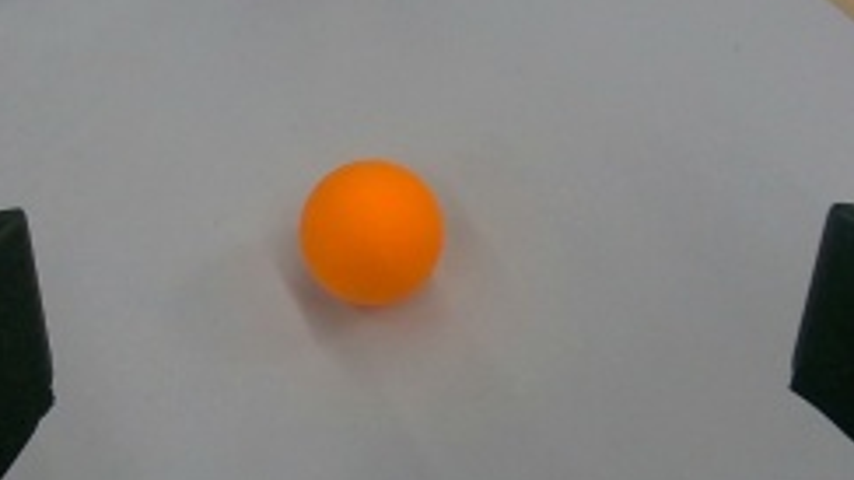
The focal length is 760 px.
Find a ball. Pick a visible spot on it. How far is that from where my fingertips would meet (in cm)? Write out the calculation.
Where the fingertips would meet: at (426, 293), depth ≈ 11.2 cm
Ball: at (376, 232), depth ≈ 19.6 cm
Forward = object depth - fingertip depth = 19.6 - 11.2 = 8.4 cm
Right of the fingertips ≈ -0.6 cm
Down from the fingertips ≈ -1.0 cm
Total distance = sqrt(forward^2 + right^2 + down^2) = sqrt(8.4^2 + (-0.6)^2 + (-1.0)^2) = 8.5 cm
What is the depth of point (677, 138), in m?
0.26
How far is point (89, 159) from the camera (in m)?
0.25
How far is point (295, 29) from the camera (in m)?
0.28
